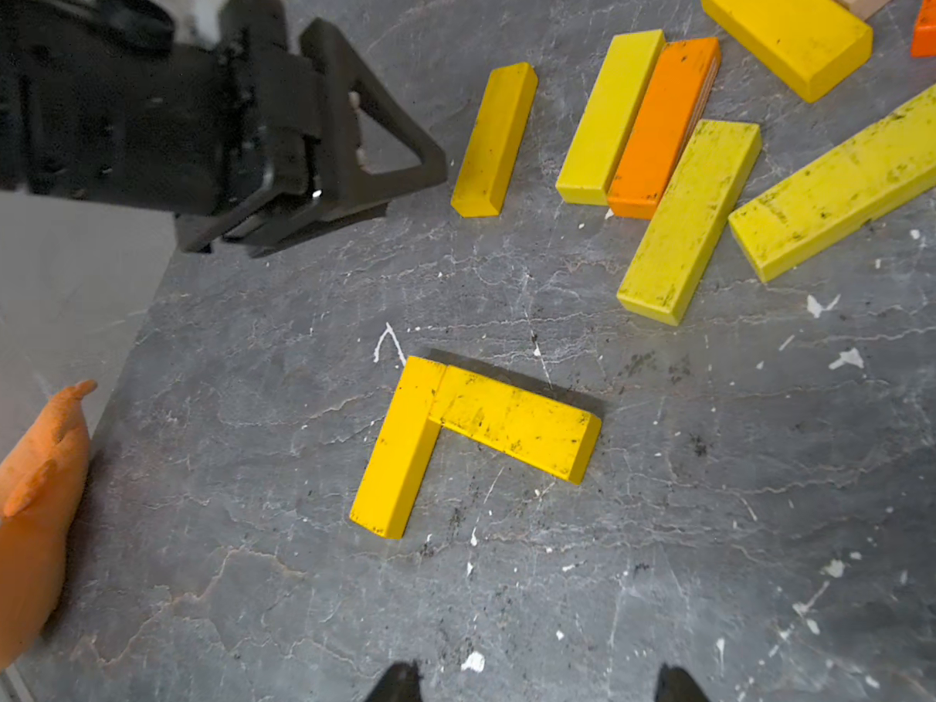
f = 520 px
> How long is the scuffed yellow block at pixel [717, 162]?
95 mm
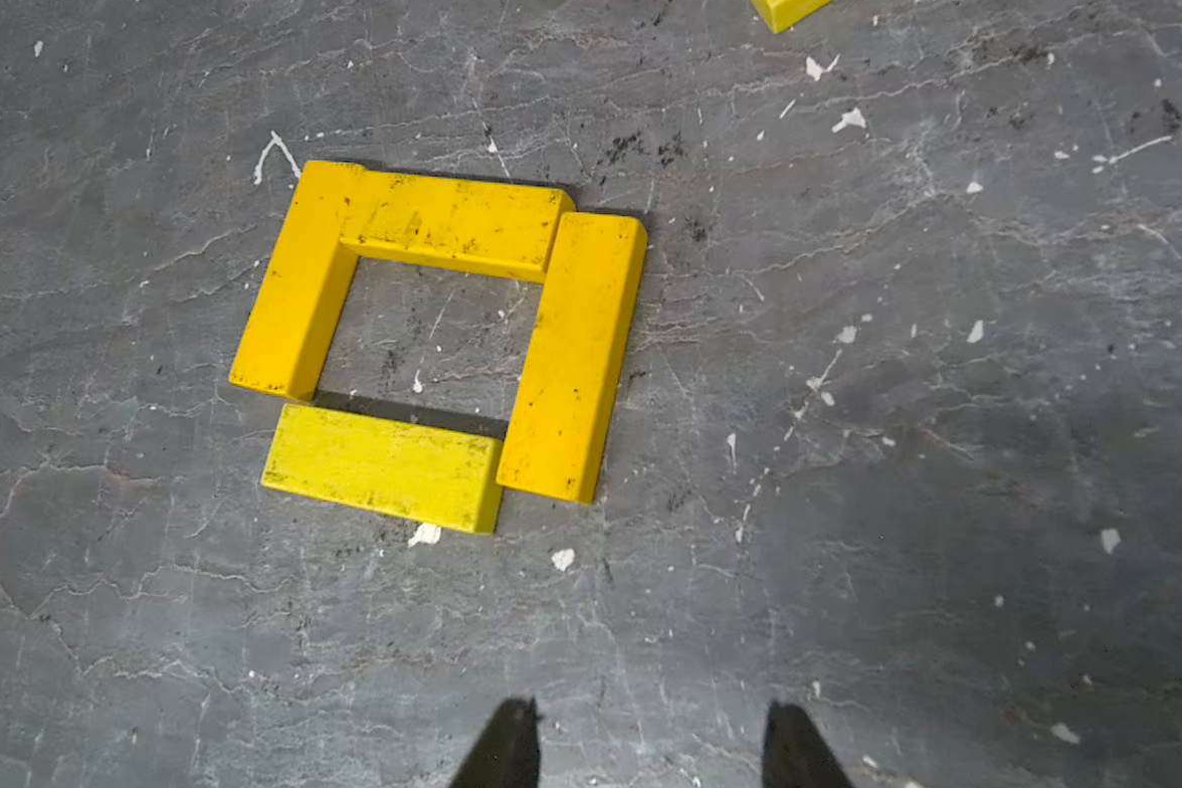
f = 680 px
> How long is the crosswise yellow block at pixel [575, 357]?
88 mm
